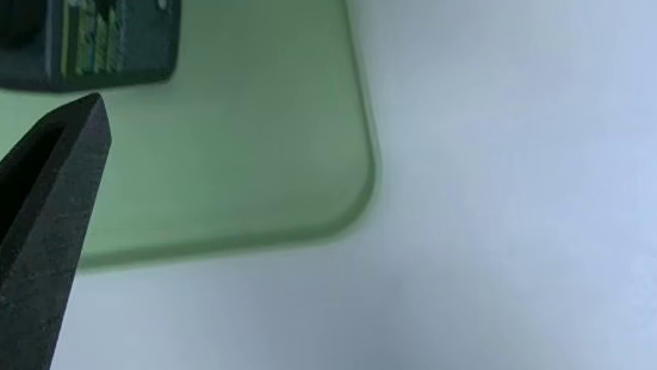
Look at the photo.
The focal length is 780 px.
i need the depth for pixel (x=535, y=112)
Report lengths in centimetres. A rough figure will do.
33

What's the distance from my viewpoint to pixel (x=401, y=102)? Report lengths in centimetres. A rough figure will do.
34

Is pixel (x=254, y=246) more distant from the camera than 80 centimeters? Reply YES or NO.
NO

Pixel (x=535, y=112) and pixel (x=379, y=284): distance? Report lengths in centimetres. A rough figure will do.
10

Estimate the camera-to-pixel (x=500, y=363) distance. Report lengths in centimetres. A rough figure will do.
35

